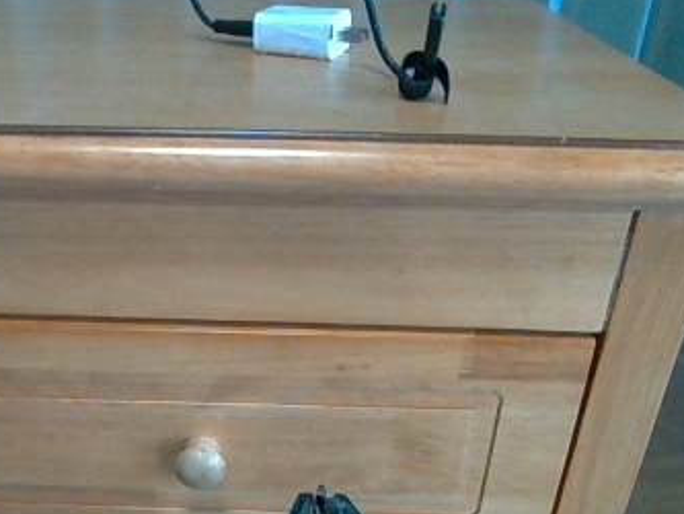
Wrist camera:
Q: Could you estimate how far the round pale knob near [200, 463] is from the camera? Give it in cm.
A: 38.7 cm.
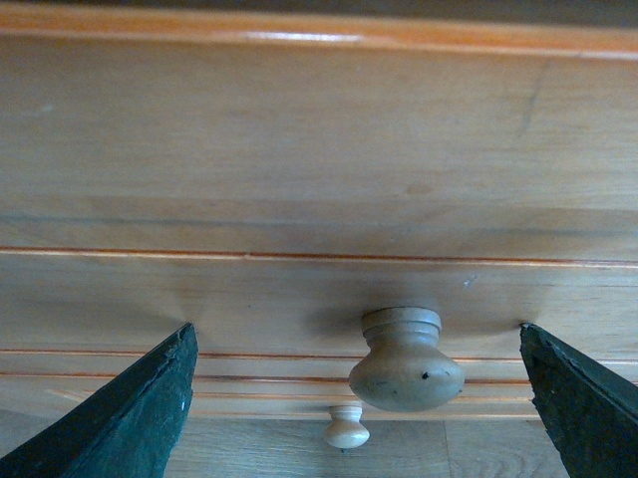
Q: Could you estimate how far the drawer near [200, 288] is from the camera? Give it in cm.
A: 8.0 cm.
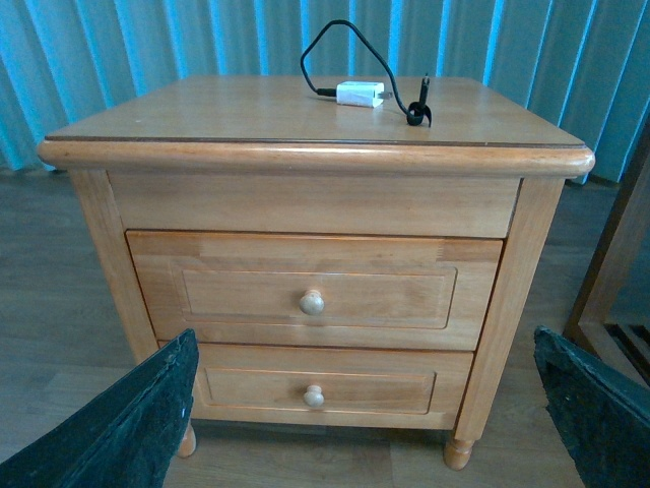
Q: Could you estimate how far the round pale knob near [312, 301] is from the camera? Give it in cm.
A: 40.8 cm.
